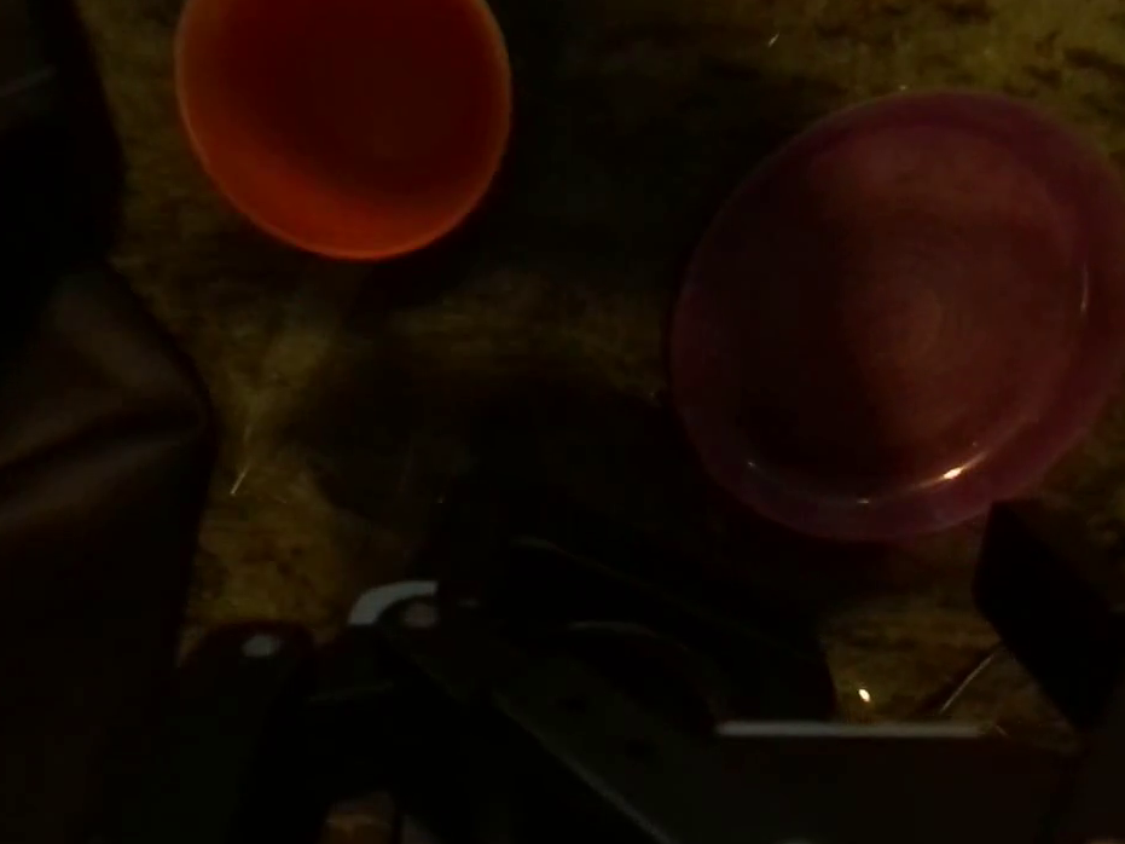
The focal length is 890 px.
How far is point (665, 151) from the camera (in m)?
0.338
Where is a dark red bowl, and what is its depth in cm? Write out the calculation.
Location: (908, 316)
Opposite edges: (775, 519), (1038, 110)
Size in the image = sqrt((1038 - 775)**2 + (519 - 110)**2) = 486 px
True size ~ 18.9 cm
Depth = focal length * true size / size in the image = 890 * 18.9 / 486 = 34.6 cm
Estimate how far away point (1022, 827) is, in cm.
8.3
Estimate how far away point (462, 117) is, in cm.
22.7
